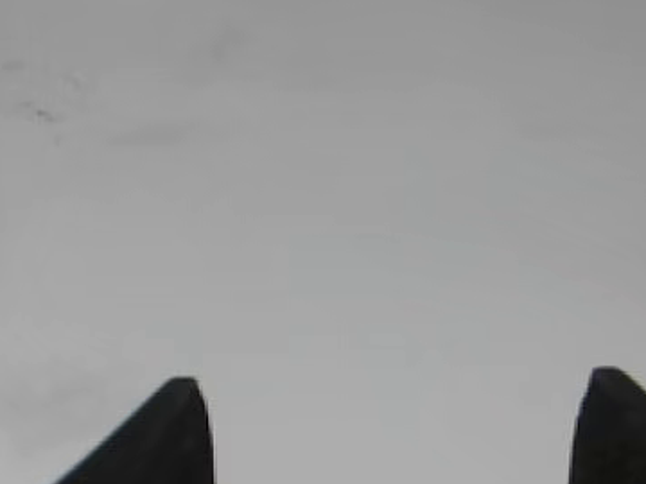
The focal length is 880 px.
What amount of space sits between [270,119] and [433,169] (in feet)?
0.285

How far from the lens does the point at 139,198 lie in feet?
1.364

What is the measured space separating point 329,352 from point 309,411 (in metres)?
0.029

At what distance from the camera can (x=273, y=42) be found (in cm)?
49.0

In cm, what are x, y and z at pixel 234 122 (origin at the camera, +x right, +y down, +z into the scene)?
(-4.4, -6.0, 45.0)

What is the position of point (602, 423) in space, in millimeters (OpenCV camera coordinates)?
(34, 22, 104)

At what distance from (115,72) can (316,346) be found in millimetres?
193

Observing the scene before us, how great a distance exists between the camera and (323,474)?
0.335m

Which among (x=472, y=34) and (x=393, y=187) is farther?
(x=472, y=34)

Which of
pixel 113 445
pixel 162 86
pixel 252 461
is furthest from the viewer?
pixel 162 86

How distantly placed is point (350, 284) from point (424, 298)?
0.033 m

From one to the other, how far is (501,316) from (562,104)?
14.8 cm

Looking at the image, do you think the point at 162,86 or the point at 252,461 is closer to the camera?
the point at 252,461

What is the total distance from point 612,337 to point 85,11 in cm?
32.8

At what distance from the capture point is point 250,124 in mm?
449

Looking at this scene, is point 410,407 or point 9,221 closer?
point 410,407

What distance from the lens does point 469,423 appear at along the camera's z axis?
350 millimetres

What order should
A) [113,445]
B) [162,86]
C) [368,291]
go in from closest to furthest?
1. [113,445]
2. [368,291]
3. [162,86]

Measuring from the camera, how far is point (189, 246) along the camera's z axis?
1.313ft

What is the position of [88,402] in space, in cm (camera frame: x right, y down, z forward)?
(-9.0, 6.2, 35.1)

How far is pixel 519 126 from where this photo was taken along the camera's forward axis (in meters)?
0.458

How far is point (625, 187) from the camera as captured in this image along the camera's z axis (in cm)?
43.4

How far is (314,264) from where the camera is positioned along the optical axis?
1.301 feet
